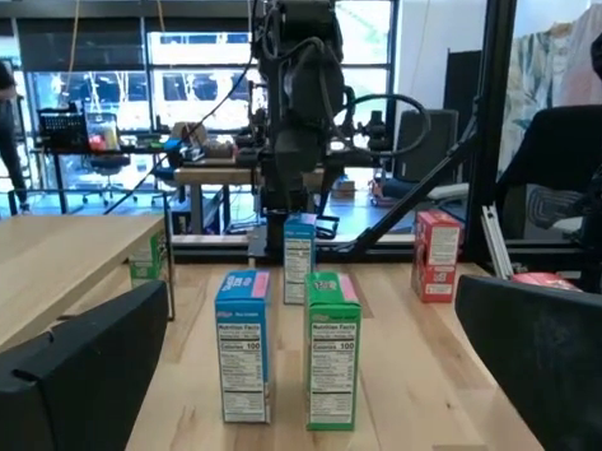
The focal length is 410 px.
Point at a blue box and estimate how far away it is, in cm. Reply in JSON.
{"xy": [241, 300], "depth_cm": 35.5}
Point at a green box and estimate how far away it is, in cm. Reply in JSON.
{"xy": [332, 308], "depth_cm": 34.4}
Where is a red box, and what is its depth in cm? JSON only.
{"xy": [430, 279], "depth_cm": 61.9}
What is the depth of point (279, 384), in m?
0.45
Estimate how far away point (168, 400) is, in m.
0.42
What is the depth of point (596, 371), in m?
0.07
